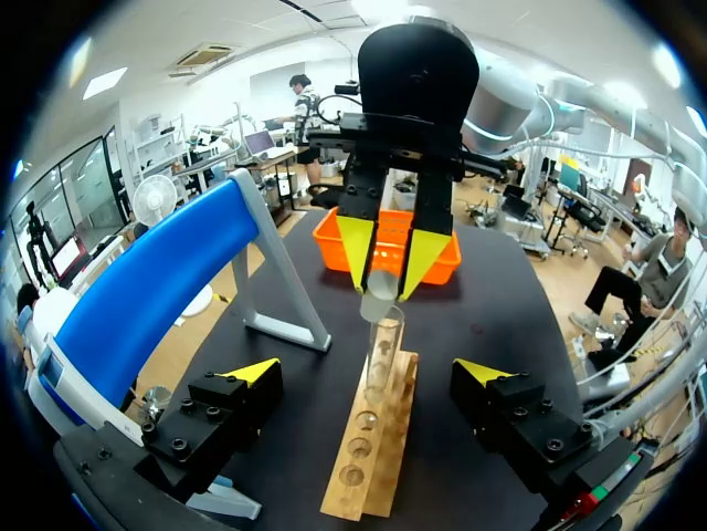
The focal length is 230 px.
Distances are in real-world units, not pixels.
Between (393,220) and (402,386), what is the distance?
37.7 cm

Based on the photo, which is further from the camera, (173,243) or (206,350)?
(206,350)

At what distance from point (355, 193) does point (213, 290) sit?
1857 millimetres

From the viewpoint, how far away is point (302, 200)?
9.171ft

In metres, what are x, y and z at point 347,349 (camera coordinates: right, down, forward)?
(-0.027, 0.114, 0.360)

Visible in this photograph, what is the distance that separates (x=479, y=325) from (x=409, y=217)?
28.9cm

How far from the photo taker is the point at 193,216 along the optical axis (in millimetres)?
156

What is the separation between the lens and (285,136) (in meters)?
4.33

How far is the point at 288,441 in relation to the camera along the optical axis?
24.0 cm

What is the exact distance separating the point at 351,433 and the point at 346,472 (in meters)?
0.04

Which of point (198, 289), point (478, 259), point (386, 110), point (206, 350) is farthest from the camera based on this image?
point (478, 259)

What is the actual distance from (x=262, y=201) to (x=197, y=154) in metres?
4.99

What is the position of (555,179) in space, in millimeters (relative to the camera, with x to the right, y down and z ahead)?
(2045, -1044, 1737)

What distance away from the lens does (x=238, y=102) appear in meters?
1.94

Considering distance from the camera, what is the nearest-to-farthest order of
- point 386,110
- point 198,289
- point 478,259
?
point 386,110 → point 198,289 → point 478,259

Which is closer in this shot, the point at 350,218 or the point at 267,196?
the point at 350,218

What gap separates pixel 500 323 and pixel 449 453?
0.26 meters

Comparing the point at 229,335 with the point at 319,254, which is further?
the point at 319,254

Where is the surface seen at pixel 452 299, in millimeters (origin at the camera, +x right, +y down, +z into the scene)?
(173, 44, 442)

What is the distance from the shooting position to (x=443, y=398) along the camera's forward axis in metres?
0.29

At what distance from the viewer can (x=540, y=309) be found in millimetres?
410

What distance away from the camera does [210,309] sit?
1.46 meters

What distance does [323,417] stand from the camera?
272mm
